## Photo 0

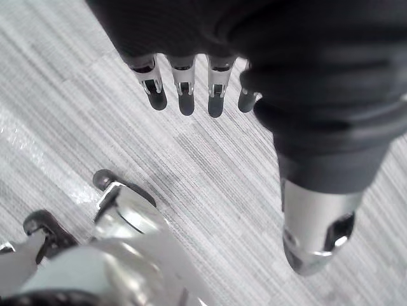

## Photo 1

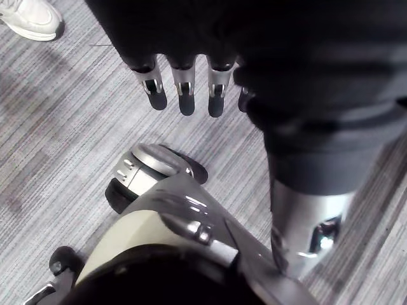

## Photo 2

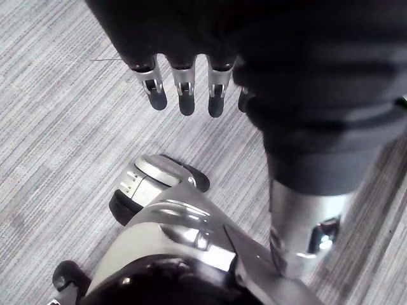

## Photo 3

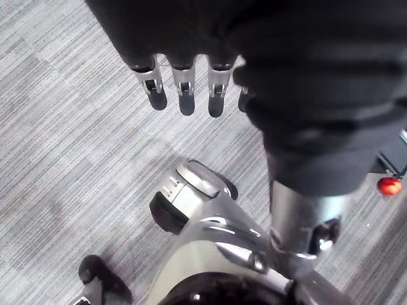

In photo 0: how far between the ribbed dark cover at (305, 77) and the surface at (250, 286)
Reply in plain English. Approximately 71.3 cm.
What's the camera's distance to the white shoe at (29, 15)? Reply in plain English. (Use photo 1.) It's 49.3 cm away.
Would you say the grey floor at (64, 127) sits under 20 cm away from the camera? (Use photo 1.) Nope
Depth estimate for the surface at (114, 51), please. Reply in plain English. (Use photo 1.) The camera is 54.4 cm from the surface at (114, 51).
